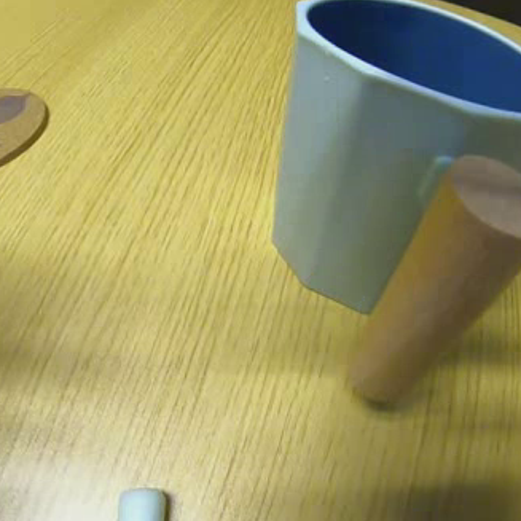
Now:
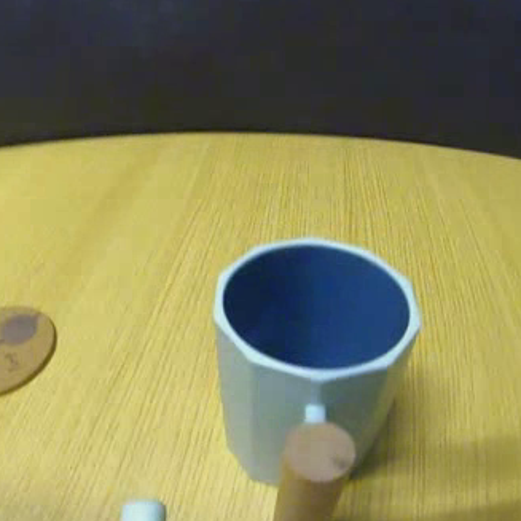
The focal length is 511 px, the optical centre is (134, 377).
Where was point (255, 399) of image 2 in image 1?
[354, 139]
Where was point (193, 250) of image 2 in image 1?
[224, 44]
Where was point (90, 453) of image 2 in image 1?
[83, 242]
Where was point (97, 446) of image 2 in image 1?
[95, 235]
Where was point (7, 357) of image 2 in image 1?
out of view
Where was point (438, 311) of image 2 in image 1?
out of view
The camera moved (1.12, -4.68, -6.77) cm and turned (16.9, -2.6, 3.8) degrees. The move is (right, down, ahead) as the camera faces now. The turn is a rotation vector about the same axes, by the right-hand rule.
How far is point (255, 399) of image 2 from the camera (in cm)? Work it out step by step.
Same point in image 1: (354, 139)
Lens distortion: too large to triangulate
Estimated depth ≈ 18.7 cm
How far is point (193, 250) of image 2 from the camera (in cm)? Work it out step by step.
Same point in image 1: (224, 44)
Lens distortion: too large to triangulate
Estimated depth ≈ 38.3 cm
